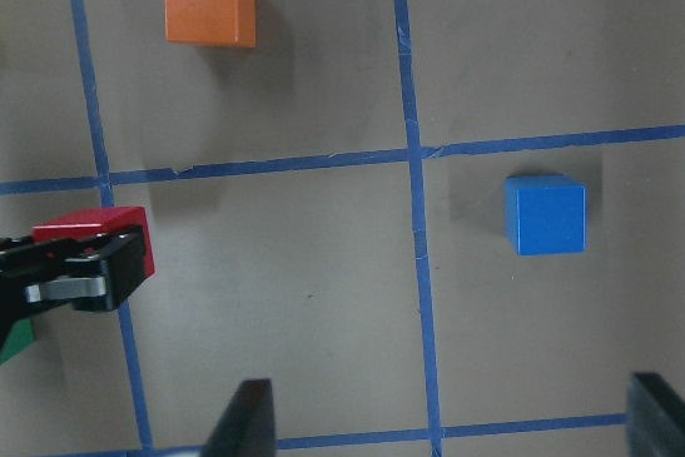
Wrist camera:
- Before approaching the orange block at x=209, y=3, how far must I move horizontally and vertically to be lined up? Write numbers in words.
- One hundred forty-three millimetres to the left and one hundred forty-nine millimetres up.
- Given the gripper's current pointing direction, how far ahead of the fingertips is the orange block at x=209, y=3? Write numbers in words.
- Two hundred forty-eight millimetres.
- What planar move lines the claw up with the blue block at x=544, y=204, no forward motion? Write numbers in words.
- Eighty-seven millimetres to the right and twelve millimetres up.
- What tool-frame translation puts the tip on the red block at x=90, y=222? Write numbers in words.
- Two hundred seven millimetres to the left, eight millimetres up and two hundred three millimetres forward.
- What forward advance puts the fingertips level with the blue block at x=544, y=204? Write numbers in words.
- Two hundred fifty-four millimetres.
